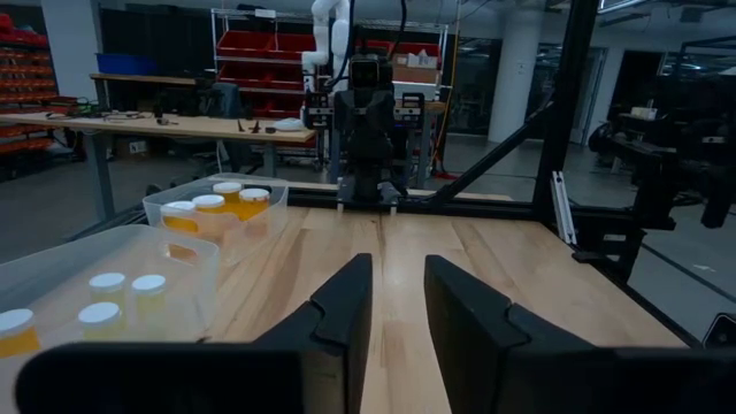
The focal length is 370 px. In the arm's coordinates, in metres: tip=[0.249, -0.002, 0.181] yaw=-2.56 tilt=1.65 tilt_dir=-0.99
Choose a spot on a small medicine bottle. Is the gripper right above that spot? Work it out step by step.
Small medicine bottle: at (18, 337)
Going straight down, the gripper lands: below the image
Gap right in the image ≈ -0.266 m
Gap up in the image ≈ 0.142 m
Image right, in the arm's axes = (cos(yaw), sin(yaw)) = (cos(-2.56), sin(-2.56)) = (-0.836, -0.549)
Image up, in the arm's axes = (-sin(yaw), cos(yaw)) = (0.549, -0.836)
Move = gap right × image right + gap up × image up = -0.266 × (-0.836, -0.549) + 0.142 × (0.549, -0.836) = (0.300, 0.027) m
Goal = tip + move = (0.249, -0.002) + (0.300, 0.027) = (0.549, 0.025) m
Distance to move = √(0.300² + 0.027²) = 0.301 m
Lined up (within 0.02 m)? 0.301 ≥ 0.02, so no
